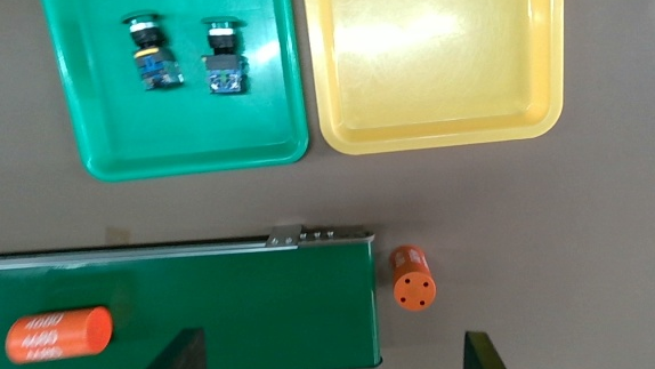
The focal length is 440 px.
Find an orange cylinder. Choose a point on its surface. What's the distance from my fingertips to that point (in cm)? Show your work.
Where the fingertips would meet: at (339, 342), depth ≈ 16.4 cm
Orange cylinder: at (64, 334), depth ≈ 44.7 cm
Forward = object depth - fingertip depth = 44.7 - 16.4 = 28.3 cm
Right of the fingertips ≈ -29.9 cm
Down from the fingertips ≈ 9.6 cm
Total distance = √(forward² + right² + down²) = √(28.3² + (-29.9)² + 9.6²) = 42.3 cm
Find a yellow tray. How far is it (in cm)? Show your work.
Position in the image: (435, 1)
Opposite edges: (309, 29), (561, 29)
Size in the image = 561 - 309 = 252 px
Real size ≈ 26.4 cm
Distance = focal length · real size / size in the image = 440 · 26.4 / 252 = 46.1 cm
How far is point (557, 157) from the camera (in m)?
0.52
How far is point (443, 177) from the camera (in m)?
0.52
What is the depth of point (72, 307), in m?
0.47
